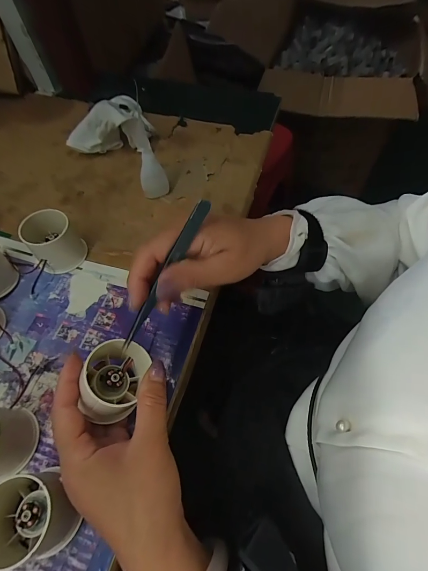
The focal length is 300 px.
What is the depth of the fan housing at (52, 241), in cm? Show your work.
Edges: (31, 213), (78, 267)
True size ≈ 8.0 cm
Size in pixels = √((78 − 31)² + (267 − 213)²) = 72 px
Distance from the camera = focal length × true size ÷ size in pixels = 300 × 8.0 ÷ 72 = 33.3 cm
